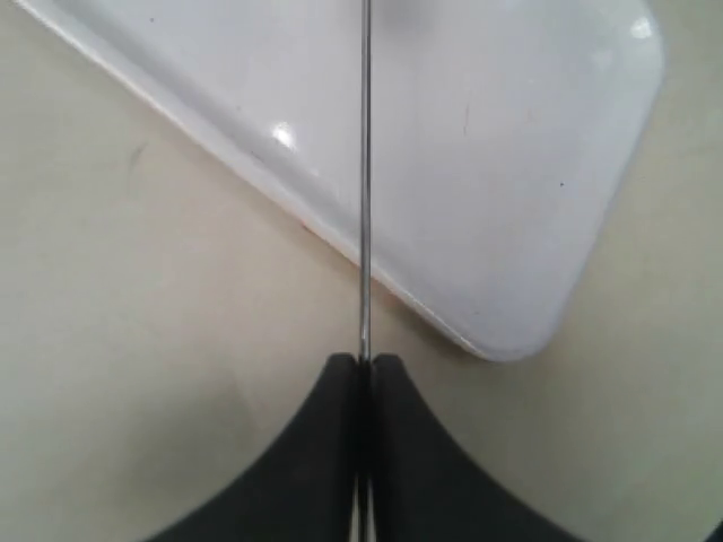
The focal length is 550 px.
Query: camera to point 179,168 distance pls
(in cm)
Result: 16.4 centimetres
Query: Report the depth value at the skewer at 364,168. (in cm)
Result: 19.1 centimetres
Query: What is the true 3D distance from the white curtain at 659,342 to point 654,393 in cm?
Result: No white curtain in view, so I can't say.
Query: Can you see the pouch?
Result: no
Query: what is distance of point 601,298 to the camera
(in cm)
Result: 23.5 centimetres
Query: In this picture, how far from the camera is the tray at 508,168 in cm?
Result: 22.1 centimetres
